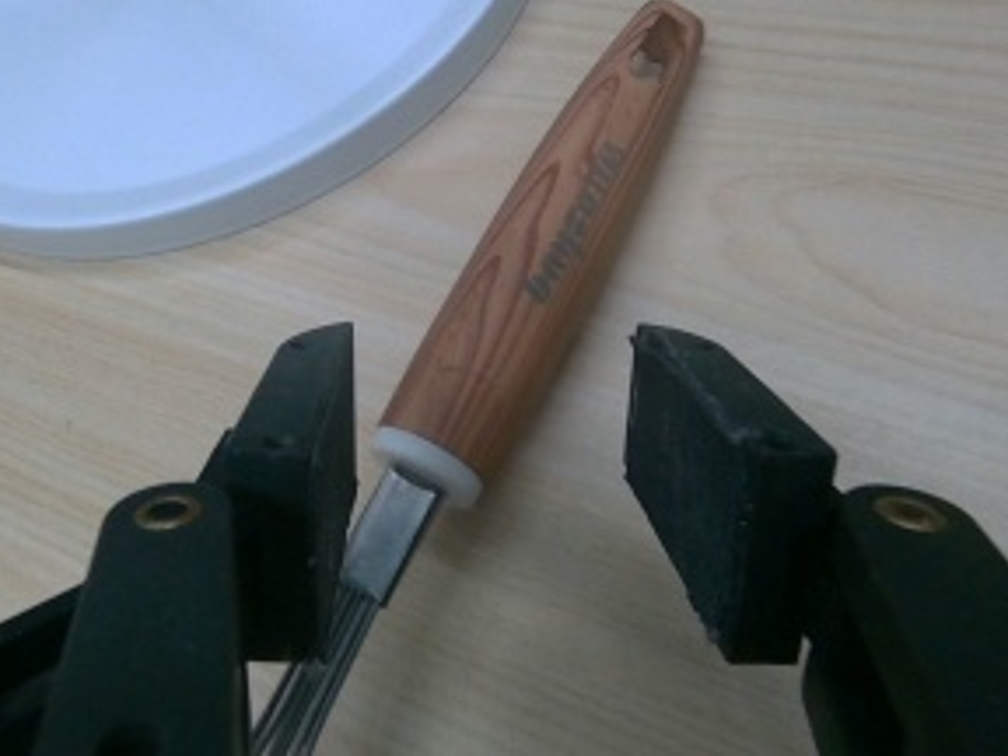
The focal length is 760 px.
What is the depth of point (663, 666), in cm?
12.0
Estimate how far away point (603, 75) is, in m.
0.154
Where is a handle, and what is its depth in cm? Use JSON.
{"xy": [488, 355], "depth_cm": 12.8}
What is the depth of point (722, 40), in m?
0.177
